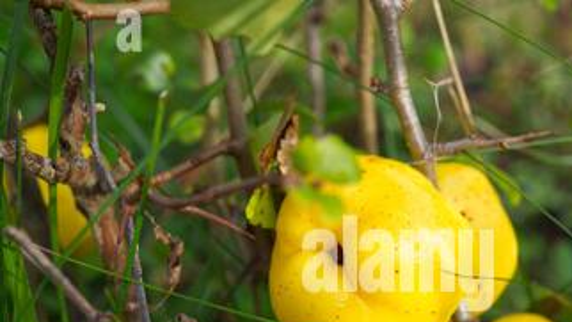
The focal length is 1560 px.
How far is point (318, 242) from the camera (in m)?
0.351
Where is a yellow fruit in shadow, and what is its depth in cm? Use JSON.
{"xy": [356, 269], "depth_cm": 34.8}
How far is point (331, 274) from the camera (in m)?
0.350
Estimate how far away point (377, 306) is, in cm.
35.0
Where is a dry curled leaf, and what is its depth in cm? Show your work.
Pixel: (173, 258)
Edges: (151, 217), (169, 296)
Span in pixels = sqrt((169 - 151)^2 + (296 - 217)^2) = 81 px
Actual span: about 1.8 cm
Distance = focal length * actual span / span in pixels = 1560 * 1.8 / 81 = 34.7 cm
